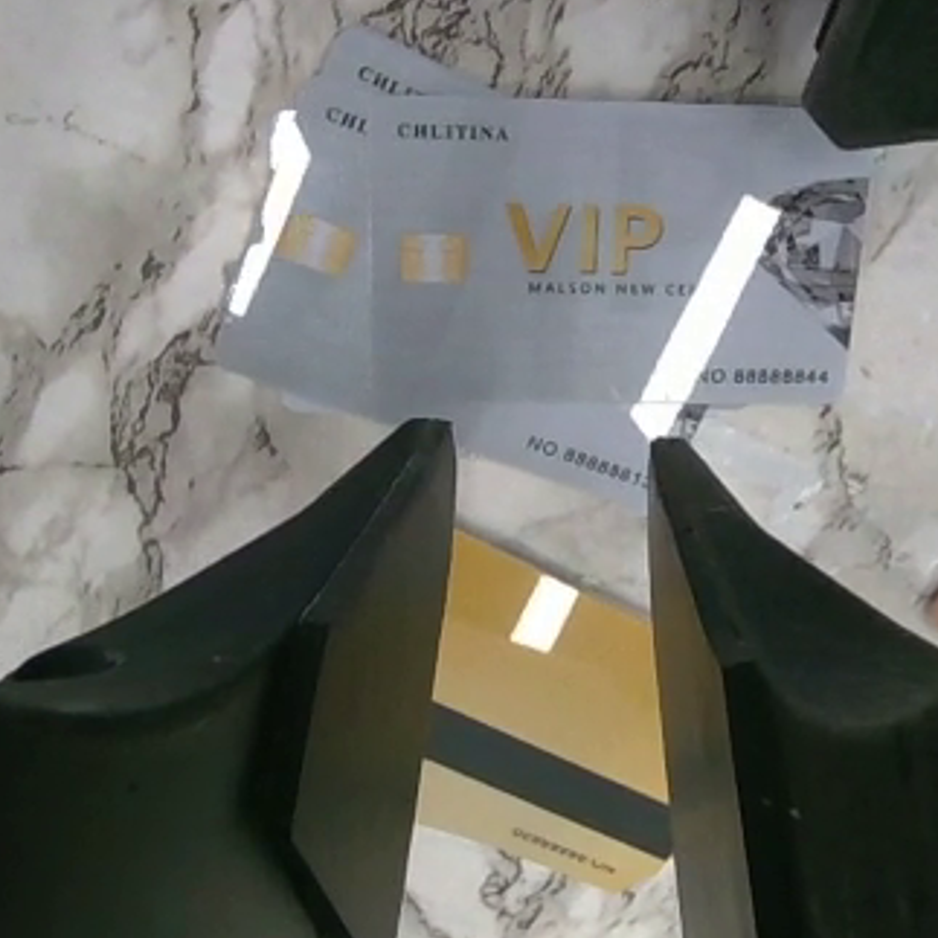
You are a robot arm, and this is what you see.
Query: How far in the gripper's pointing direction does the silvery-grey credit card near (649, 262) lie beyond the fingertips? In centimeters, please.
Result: 5 cm
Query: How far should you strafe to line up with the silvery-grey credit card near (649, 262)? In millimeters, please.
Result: right 17 mm
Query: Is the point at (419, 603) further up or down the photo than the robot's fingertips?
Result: down
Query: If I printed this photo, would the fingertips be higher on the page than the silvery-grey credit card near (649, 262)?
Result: no
